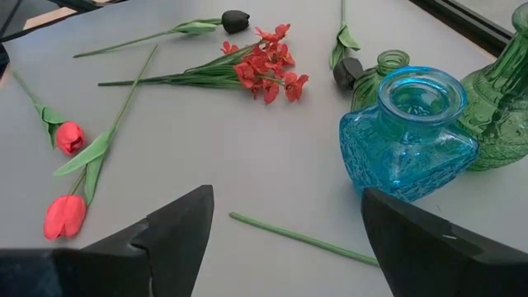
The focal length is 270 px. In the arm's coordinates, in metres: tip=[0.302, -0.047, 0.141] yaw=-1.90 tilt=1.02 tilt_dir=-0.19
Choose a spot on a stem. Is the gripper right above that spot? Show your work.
Stem: pixel (331, 247)
Where the gripper would land: (318, 275)
Offset right in the image ≈ 0.014 m
Offset up in the image ≈ 0.022 m
Image right, in the arm's axes = (cos(yaw), sin(yaw)) = (cos(-1.90), sin(-1.90)) = (-0.323, -0.946)
Image up, in the arm's axes = (-sin(yaw), cos(yaw)) = (0.946, -0.323)
Move = offset right × image right + offset up × image up = 0.014 × (-0.323, -0.946) + 0.022 × (0.946, -0.323) = (0.016, -0.020) m
New position = tip + move = (0.302, -0.047) + (0.016, -0.020) = (0.318, -0.067) m
Length of the move = √(0.016² + (-0.020)²) = 0.026 m
Lined up (within 0.02 m)? 0.026 ≥ 0.02, so no
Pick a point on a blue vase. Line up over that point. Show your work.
Blue vase: pixel (407, 149)
Where the gripper would land: (318, 275)
Offset right in the image ≈ 0.068 m
Offset up in the image ≈ 0.049 m
Image right, in the arm's axes = (cos(yaw), sin(yaw)) = (cos(-1.90), sin(-1.90)) = (-0.323, -0.946)
Image up, in the arm's axes = (-sin(yaw), cos(yaw)) = (0.946, -0.323)
Move = offset right × image right + offset up × image up = 0.068 × (-0.323, -0.946) + 0.049 × (0.946, -0.323) = (0.024, -0.080) m
New position = tip + move = (0.302, -0.047) + (0.024, -0.080) = (0.326, -0.127) m
Length of the move = √(0.024² + (-0.080)²) = 0.084 m
Lined up already (within 0.02 m)? 0.084 ≥ 0.02, so no
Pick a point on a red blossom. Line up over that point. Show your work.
Red blossom: pixel (294, 83)
Where the gripper would land: (318, 275)
Offset right in the image ≈ -0.002 m
Offset up in the image ≈ 0.211 m
Image right, in the arm's axes = (cos(yaw), sin(yaw)) = (cos(-1.90), sin(-1.90)) = (-0.323, -0.946)
Image up, in the arm's axes = (-sin(yaw), cos(yaw)) = (0.946, -0.323)
Move = offset right × image right + offset up × image up = -0.002 × (-0.323, -0.946) + 0.211 × (0.946, -0.323) = (0.200, -0.066) m
New position = tip + move = (0.302, -0.047) + (0.200, -0.066) = (0.502, -0.113) m
Length of the move = √(0.200² + (-0.066)²) = 0.211 m
Lined up already (within 0.02 m)? 0.211 ≥ 0.02, so no
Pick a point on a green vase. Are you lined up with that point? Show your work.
Green vase: pixel (393, 58)
Where the gripper would land: (318, 275)
Offset right in the image ≈ 0.091 m
Offset up in the image ≈ 0.159 m
Image right, in the arm's axes = (cos(yaw), sin(yaw)) = (cos(-1.90), sin(-1.90)) = (-0.323, -0.946)
Image up, in the arm's axes = (-sin(yaw), cos(yaw)) = (0.946, -0.323)
Move = offset right × image right + offset up × image up = 0.091 × (-0.323, -0.946) + 0.159 × (0.946, -0.323) = (0.121, -0.137) m
New position = tip + move = (0.302, -0.047) + (0.121, -0.137) = (0.423, -0.184) m
Length of the move = √(0.121² + (-0.137)²) = 0.183 m
Lined up (within 0.02 m)? 0.183 ≥ 0.02, so no
